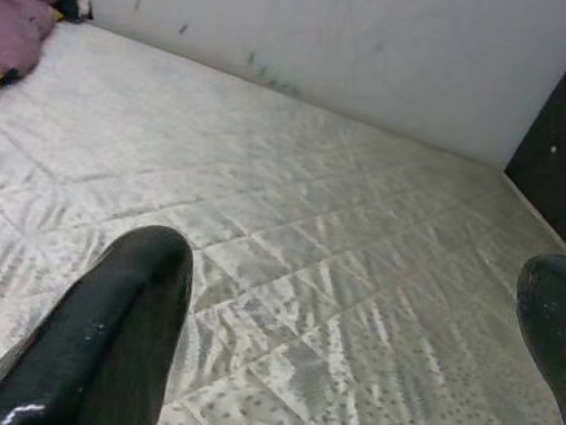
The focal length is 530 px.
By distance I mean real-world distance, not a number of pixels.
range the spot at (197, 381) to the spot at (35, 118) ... 0.561 metres.
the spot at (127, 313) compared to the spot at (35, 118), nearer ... The spot at (127, 313).
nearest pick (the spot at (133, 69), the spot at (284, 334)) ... The spot at (284, 334).
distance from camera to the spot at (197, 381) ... 0.557 metres.
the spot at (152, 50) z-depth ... 1.359 metres.
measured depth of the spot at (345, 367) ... 0.648 metres.
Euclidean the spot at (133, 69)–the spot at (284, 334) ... 0.796 metres.
